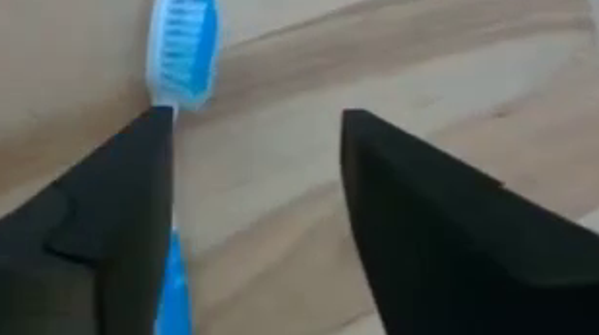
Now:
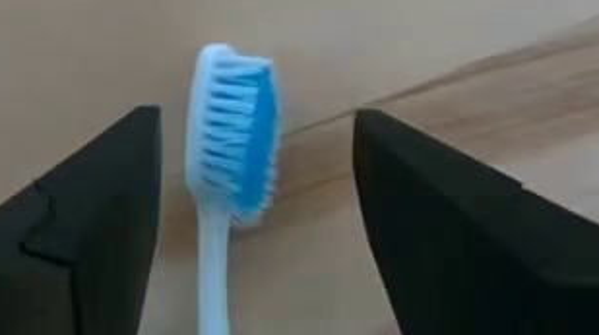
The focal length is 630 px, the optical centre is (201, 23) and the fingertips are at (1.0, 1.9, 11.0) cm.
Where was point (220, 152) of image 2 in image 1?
[175, 53]
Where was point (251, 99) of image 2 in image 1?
[200, 14]
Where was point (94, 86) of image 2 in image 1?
[69, 3]
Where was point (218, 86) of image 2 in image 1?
[175, 5]
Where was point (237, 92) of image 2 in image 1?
[189, 9]
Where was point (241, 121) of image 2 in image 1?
[192, 30]
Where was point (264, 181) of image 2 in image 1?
[207, 75]
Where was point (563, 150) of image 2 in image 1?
[407, 71]
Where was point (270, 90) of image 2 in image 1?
[214, 7]
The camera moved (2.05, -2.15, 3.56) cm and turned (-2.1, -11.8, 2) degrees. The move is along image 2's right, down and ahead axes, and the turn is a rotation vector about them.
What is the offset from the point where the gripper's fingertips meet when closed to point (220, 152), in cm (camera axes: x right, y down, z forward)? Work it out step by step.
Same point in image 1: (175, 53)
Lens distortion: small
Without the rotation = (175, 53) rotated by (2.1, 11.8, -2) degrees = (306, 29)
Disparity in y = 29 - 152 = -123 px
Pixels from centre = 29 - 23 = 6 px
Depth = (focal length * move down - pixels from centre * move ahead) / disparity = (630 * (-2.15) - 6 * 3.56) / (-123) = (-1354.5 - 21.36) / (-123) = -1375.86 / (-123) = 11.2 cm
Right of the camera = (x - centre x) * depth / focal length = (220 - 201) * 11.2 / 630 = 0.3 cm
Down from the camera = (y - centre y) * depth / focal length = (152 - 23) * 11.2 / 630 = 2.3 cm
Offset = (right, down, depth) - fingertips = (0.3, 2.3, 11.2) - (1.0, 1.9, 11.0) = (-0.7, 0.4, 0.2) cm
Would closing now pinch that exact spot? yes
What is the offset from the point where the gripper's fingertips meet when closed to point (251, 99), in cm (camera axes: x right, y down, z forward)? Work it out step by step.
Same point in image 1: (200, 14)
Lens distortion: small
Without the rotation = (200, 14) rotated by (2.1, 11.8, -2) degrees = (331, -12)
Disparity in y = -12 - 99 = -111 px
Pixels from centre = -12 - 23 = -35 px
Depth = (focal length * move down - pixels from centre * move ahead) / disparity = (630 * (-2.15) - (-35) * 3.56) / (-111) = (-1354.5 - (-124.6)) / (-111) = -1229.9 / (-111) = 11.1 cm
Right of the camera = (x - centre x) * depth / focal length = (251 - 201) * 11.1 / 630 = 0.9 cm
Down from the camera = (y - centre y) * depth / focal length = (99 - 23) * 11.1 / 630 = 1.3 cm
Offset = (right, down, depth) - fingertips = (0.9, 1.3, 11.1) - (1.0, 1.9, 11.0) = (-0.1, -0.6, 0.1) cm
Would closing now pinch that exact spot? yes
